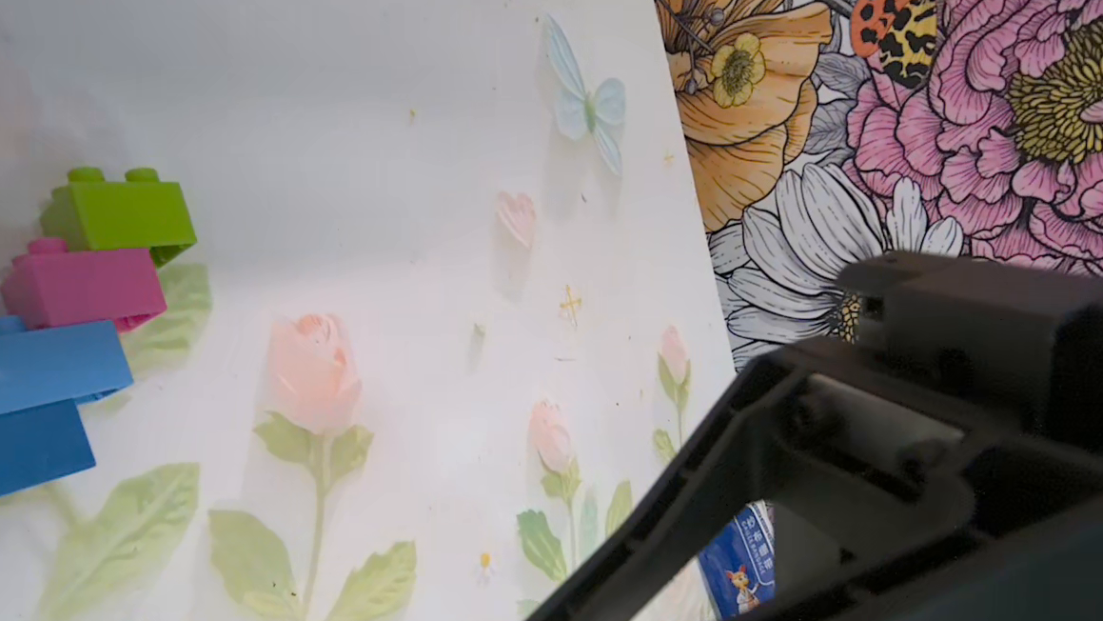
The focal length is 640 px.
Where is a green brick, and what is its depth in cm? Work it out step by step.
Position in the image: (108, 215)
Endpoints: (114, 248), (129, 171)
Size in the image = sqrt((129 - 114)^2 + (248 - 171)^2) = 78 px
True size: about 2.5 cm
Distance from the camera = focal length * true size / size in the image = 640 * 2.5 / 78 = 20.5 cm
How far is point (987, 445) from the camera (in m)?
0.090
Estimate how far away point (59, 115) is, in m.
0.218
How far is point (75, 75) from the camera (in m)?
0.223
